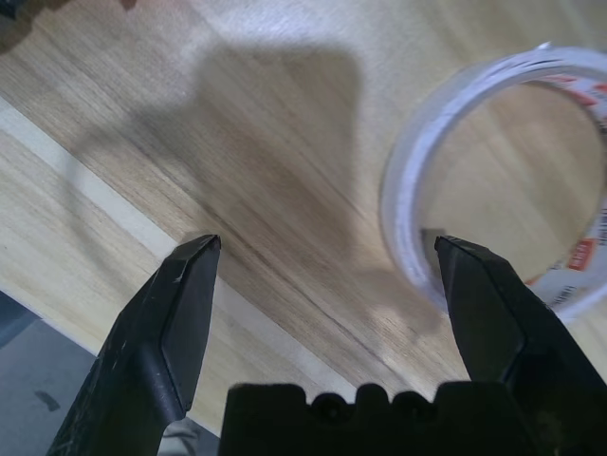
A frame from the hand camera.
Q1. Which is the closer of the two, the whitish tape roll located at (494, 180) or the surface at (37, 35)?
A1. The surface at (37, 35)

Q2. How far does the camera sit from the surface at (459, 309)?
A2. 11.0cm

Q3. I want the one farther from the camera, the surface at (586, 242) or the surface at (31, 166).
A3. The surface at (586, 242)

Q4. Say whether the surface at (522, 263) is located less than 18cm from the camera that shot this. (Y/N)
A4. Y

Q5. what is distance of the surface at (318, 149) to the camera
A5. 11.6cm

Q6. i need the depth for the surface at (328, 188)
A6. 11.9cm

